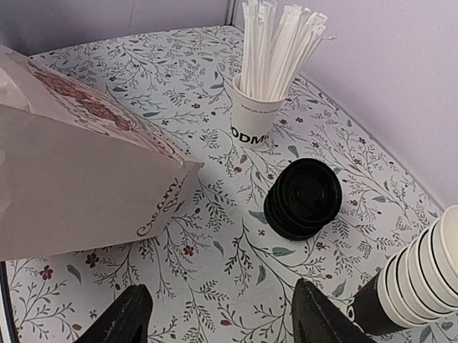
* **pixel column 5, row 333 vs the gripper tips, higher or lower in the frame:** lower
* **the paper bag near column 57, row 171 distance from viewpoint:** 16 centimeters
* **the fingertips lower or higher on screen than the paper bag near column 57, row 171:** lower
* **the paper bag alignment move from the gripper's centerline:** left: 10 centimeters; up: 1 centimeter
